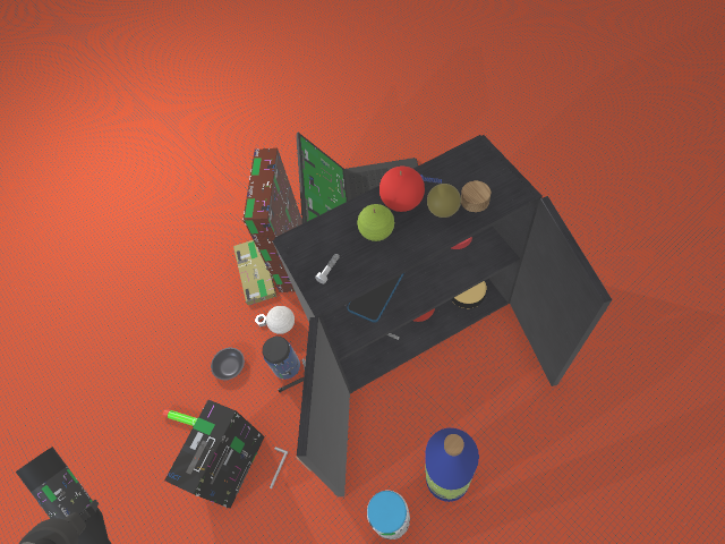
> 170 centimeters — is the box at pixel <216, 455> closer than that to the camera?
yep
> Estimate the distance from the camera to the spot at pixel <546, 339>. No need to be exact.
about 111 centimeters
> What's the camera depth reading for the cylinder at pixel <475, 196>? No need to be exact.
about 91 centimeters
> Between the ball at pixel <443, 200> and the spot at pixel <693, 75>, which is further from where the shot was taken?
the spot at pixel <693, 75>
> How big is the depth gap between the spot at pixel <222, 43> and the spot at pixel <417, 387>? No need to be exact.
about 68 centimeters
